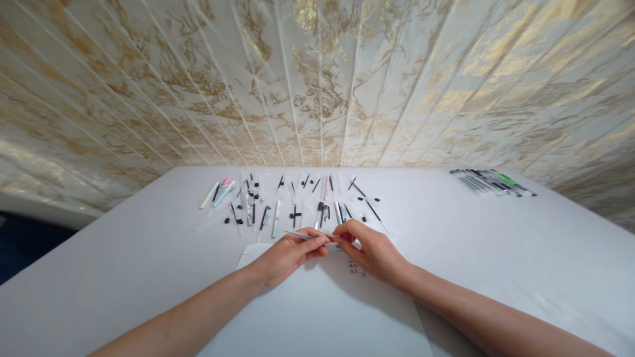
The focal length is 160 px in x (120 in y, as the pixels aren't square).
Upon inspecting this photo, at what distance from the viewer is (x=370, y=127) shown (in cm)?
40.8

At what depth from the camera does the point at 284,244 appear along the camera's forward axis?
0.858 ft

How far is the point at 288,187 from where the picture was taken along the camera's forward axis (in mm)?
460

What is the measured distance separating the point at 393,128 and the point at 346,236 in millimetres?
371

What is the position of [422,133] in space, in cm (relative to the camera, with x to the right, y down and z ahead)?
(29.1, -17.4, 43.1)

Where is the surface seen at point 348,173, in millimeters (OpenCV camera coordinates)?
(105, -31, 518)

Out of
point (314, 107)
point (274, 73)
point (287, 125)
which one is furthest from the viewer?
point (287, 125)

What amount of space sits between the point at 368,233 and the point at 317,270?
5.57 inches

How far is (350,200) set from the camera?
419 millimetres

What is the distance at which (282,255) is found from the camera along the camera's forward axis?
24.0 cm

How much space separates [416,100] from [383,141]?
13.8 centimetres

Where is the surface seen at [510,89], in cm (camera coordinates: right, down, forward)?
(40.6, -25.4, 32.8)

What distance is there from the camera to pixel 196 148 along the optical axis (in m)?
0.491

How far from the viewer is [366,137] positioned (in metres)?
0.435

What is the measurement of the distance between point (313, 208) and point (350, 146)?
26.4 cm

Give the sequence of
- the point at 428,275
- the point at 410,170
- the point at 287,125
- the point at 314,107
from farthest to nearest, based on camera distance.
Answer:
the point at 410,170
the point at 287,125
the point at 314,107
the point at 428,275

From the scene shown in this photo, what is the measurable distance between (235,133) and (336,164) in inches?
13.07

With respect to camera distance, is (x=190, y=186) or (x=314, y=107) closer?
(x=314, y=107)

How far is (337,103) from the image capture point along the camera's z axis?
0.354 metres

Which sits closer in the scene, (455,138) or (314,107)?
(314,107)

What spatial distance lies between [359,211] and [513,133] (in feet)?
1.779

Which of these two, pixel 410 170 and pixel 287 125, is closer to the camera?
pixel 287 125

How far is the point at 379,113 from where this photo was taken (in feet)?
1.229
